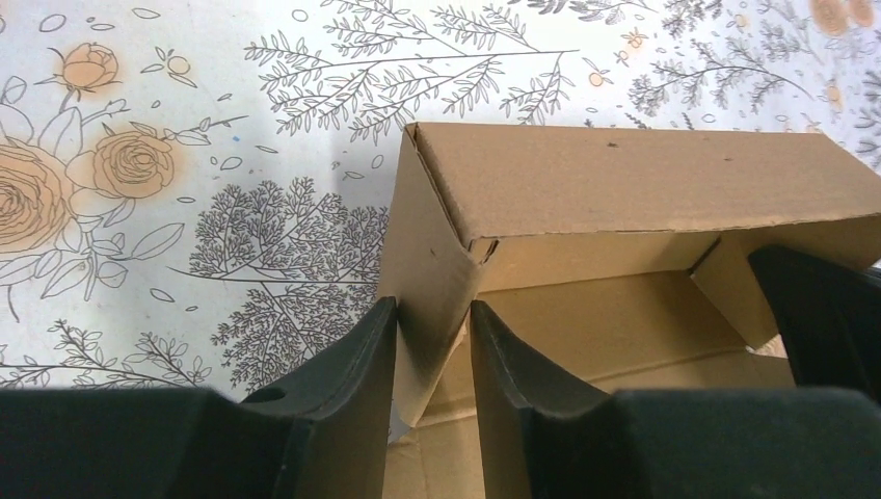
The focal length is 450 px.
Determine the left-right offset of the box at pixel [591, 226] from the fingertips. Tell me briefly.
Around 1.5in to the right.
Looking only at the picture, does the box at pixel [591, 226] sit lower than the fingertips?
No.
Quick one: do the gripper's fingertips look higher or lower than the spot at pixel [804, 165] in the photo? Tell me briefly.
The gripper's fingertips are lower in the photo.
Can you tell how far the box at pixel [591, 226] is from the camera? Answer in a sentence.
The camera is 4.3in from the box at pixel [591, 226].
